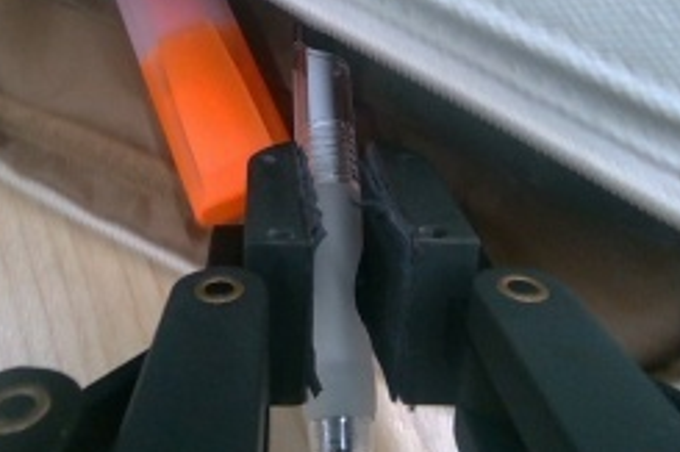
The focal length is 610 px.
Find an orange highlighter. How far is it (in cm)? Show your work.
Location: (198, 90)
Edge pixels: (143, 74), (242, 38)
Size in the image = √((242 - 143)² + (74 - 38)²) = 105 px
Physical size ≈ 2.2 cm
Depth = focal length · physical size / size in the image = 610 · 2.2 / 105 = 12.8 cm
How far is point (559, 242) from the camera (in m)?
0.131
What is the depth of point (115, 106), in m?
0.153
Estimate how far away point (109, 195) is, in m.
0.143
